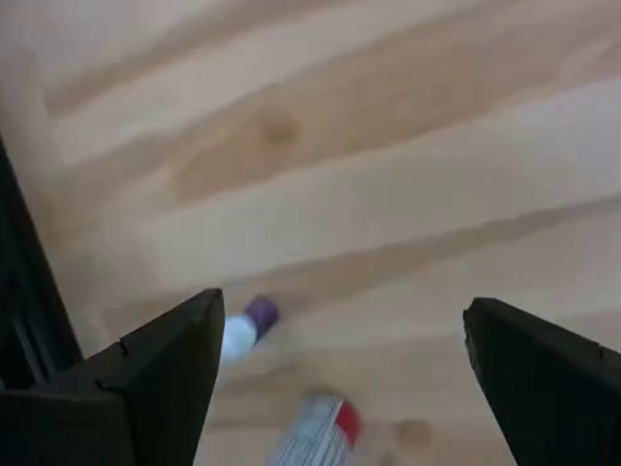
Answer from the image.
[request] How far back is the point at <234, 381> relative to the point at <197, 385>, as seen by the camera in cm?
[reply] 15.6 cm.
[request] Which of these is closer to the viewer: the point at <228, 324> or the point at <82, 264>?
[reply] The point at <228, 324>.
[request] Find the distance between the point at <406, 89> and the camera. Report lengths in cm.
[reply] 17.9 cm.
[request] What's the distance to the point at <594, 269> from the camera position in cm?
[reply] 16.9 cm.
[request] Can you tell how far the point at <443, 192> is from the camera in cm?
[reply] 18.3 cm.
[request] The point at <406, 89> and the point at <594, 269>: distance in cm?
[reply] 10.7 cm.
